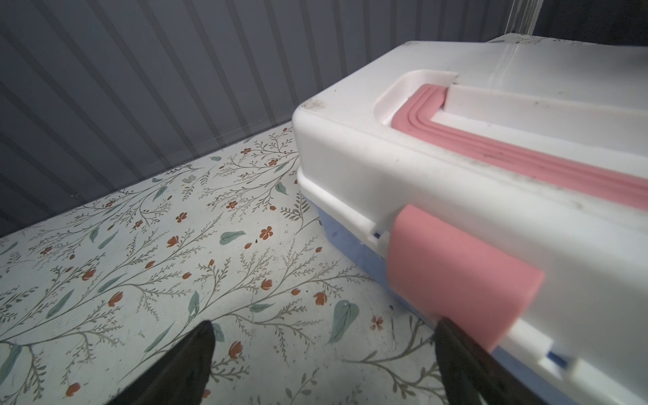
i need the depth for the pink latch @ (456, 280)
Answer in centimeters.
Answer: 8.3 centimeters
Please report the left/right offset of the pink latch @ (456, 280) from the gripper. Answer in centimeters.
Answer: 4.9 centimeters to the right
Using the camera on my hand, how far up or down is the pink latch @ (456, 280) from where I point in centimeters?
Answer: 2.7 centimeters up
